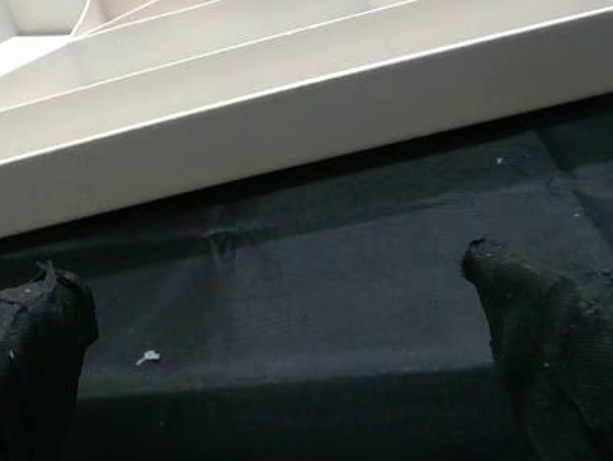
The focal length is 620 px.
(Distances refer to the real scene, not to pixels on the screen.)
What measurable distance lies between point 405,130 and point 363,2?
10.6 cm

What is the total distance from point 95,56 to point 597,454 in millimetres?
277

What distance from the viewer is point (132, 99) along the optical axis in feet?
0.788

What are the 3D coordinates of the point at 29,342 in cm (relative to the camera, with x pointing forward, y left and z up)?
(7.6, 3.5, -1.4)

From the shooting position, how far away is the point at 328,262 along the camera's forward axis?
7.09 inches

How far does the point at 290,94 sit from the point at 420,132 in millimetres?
45

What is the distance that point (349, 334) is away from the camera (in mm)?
159

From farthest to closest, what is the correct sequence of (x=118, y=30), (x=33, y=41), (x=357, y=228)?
(x=33, y=41) → (x=118, y=30) → (x=357, y=228)

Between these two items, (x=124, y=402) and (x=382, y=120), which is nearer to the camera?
(x=124, y=402)

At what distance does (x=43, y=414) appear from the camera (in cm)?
7.8

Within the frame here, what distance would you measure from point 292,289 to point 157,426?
0.052m

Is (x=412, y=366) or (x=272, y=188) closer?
(x=412, y=366)

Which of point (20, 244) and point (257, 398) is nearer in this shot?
point (257, 398)

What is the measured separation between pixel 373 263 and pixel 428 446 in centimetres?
5.3

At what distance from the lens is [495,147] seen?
206mm

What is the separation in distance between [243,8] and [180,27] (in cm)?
3.2

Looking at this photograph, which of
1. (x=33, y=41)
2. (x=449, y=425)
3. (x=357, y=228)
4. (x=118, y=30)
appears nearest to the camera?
(x=449, y=425)

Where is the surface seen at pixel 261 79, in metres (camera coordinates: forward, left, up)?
(0.238, 0.017, 0.059)

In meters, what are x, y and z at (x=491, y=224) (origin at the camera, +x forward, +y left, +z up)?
(0.179, -0.052, 0.002)

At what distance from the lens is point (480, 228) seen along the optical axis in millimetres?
179

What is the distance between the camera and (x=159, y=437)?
15.1 cm

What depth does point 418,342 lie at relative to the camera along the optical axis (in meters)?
0.154

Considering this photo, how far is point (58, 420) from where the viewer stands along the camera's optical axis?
0.084 m
